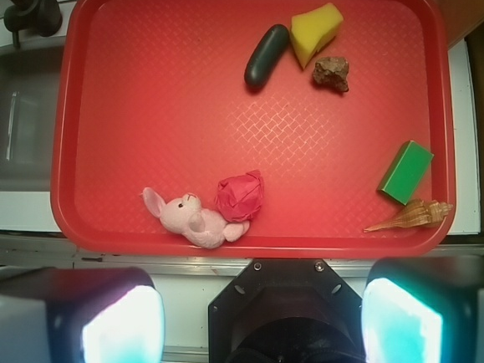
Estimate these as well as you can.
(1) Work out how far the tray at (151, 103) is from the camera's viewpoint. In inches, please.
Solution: I'd say 11.4 inches.
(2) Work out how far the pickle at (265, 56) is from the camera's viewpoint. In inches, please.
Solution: I'd say 10.8 inches.
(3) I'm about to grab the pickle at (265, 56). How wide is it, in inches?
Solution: roughly 1.1 inches
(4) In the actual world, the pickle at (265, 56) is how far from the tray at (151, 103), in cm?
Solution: About 12.8 centimeters.
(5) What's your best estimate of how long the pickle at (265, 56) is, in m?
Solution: It measures roughly 0.074 meters.
